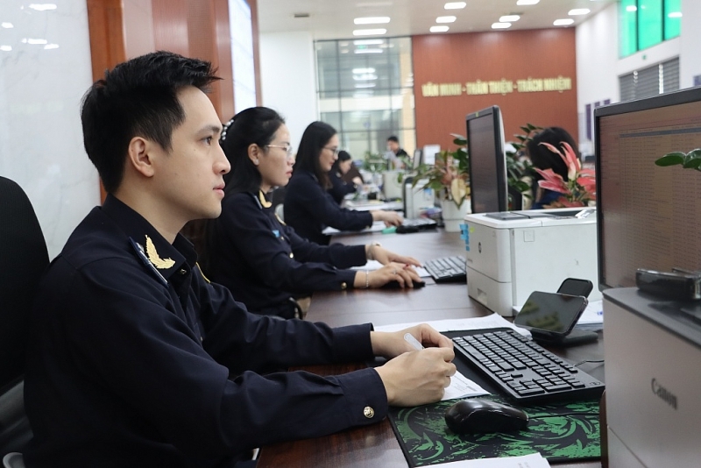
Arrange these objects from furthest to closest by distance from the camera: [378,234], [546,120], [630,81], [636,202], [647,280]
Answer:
[546,120]
[630,81]
[378,234]
[636,202]
[647,280]

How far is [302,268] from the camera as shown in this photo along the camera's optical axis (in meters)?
2.36

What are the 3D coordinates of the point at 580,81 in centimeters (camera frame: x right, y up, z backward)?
(466, 308, -1403)

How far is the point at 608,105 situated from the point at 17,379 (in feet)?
3.64

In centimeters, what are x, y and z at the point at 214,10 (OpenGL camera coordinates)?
(-102, 166, -516)

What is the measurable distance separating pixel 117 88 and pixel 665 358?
3.15 ft

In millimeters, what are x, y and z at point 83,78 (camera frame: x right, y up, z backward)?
(-773, 451, -2006)

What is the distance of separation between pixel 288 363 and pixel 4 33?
99 centimetres

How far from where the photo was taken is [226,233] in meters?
2.52

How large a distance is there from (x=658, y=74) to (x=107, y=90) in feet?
35.8

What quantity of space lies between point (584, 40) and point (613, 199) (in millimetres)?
13506

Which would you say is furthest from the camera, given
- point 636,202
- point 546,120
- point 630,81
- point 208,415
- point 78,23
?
point 546,120

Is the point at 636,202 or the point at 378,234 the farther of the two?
the point at 378,234

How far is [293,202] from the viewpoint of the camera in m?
3.89

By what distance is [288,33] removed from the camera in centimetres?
1301

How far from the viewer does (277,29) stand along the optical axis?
41.5 feet

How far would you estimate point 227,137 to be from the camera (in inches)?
106

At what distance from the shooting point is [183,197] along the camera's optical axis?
1.20 meters

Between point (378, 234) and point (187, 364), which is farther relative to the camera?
point (378, 234)

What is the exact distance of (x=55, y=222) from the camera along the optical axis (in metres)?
1.84

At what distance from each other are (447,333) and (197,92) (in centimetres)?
73

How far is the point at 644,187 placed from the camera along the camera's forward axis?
1118 mm

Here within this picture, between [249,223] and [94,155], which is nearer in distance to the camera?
[94,155]
